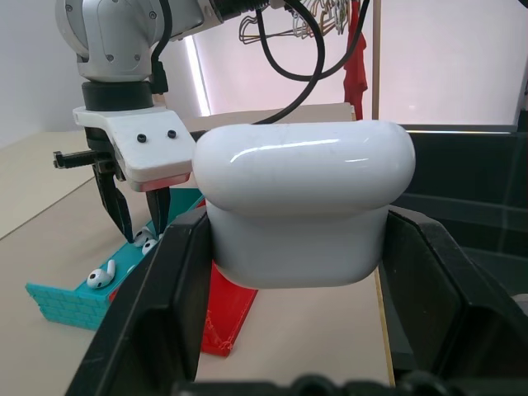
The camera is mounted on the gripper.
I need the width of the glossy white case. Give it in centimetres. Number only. 4.7
